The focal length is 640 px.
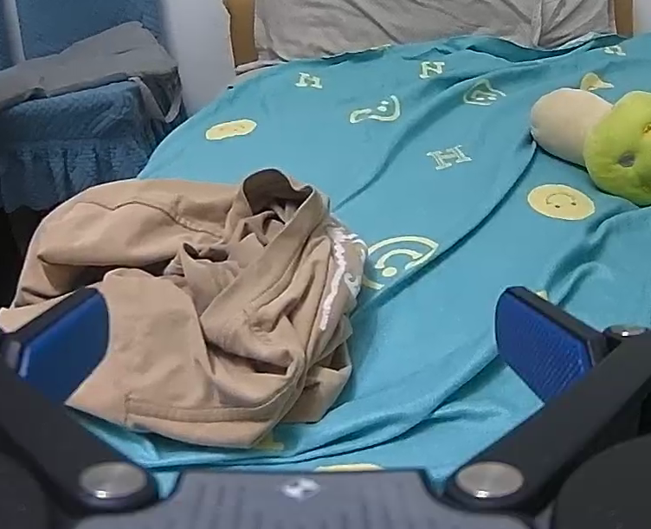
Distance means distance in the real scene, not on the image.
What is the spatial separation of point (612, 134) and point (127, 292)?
0.46 meters

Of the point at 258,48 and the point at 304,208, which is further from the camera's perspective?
the point at 258,48

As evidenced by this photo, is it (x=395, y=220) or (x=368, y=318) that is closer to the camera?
(x=368, y=318)

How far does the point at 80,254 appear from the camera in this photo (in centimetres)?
46.6

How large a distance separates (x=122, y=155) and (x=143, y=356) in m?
0.84

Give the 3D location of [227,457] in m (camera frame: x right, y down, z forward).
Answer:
(-0.053, 0.109, 0.344)

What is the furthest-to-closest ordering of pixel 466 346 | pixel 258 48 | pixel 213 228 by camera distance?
pixel 258 48 → pixel 213 228 → pixel 466 346

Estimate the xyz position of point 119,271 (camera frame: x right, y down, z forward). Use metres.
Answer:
(-0.142, 0.008, 0.429)

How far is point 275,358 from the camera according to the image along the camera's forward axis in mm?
358

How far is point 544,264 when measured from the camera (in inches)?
19.22

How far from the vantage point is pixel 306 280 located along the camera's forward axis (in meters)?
0.42

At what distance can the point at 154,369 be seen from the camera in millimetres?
359

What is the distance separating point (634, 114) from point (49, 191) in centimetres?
101.2

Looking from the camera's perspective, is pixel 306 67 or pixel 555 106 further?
pixel 306 67

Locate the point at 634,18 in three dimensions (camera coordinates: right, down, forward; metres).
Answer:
(0.694, -0.514, 1.227)

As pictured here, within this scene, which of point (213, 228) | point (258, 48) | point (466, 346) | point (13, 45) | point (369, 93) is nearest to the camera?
point (466, 346)

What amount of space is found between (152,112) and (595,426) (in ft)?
3.81

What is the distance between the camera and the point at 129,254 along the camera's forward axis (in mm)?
465

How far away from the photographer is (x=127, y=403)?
13.62 inches

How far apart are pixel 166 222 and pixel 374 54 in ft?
2.24

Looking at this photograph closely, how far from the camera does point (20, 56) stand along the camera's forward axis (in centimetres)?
140.4

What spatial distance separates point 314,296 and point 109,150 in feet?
2.71

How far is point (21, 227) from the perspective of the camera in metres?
1.20
